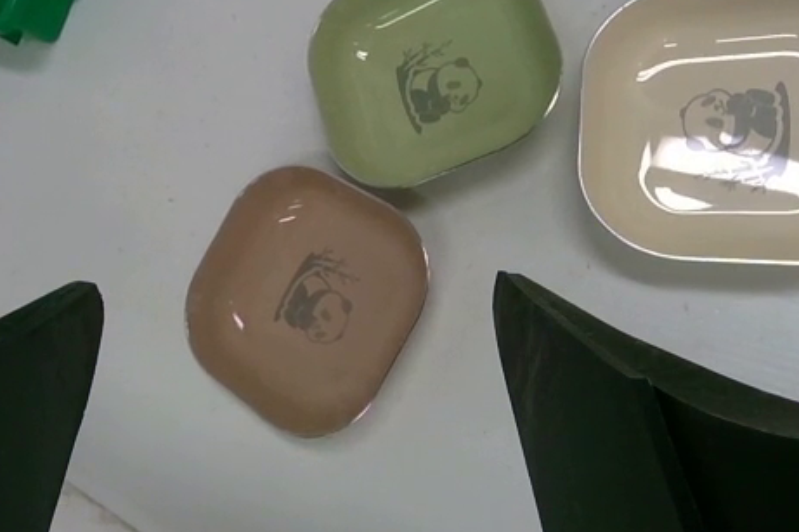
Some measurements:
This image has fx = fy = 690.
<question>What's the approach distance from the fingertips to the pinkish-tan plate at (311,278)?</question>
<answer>6.4 in</answer>
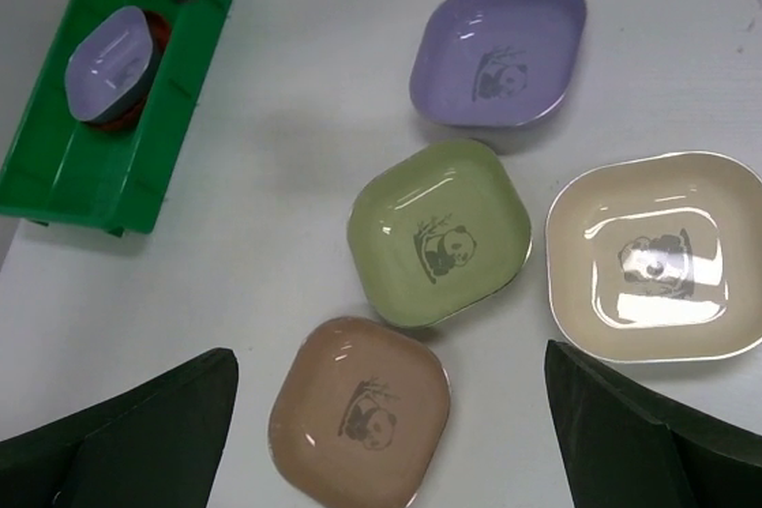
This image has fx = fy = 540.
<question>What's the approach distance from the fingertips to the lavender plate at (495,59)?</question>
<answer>15.3 in</answer>
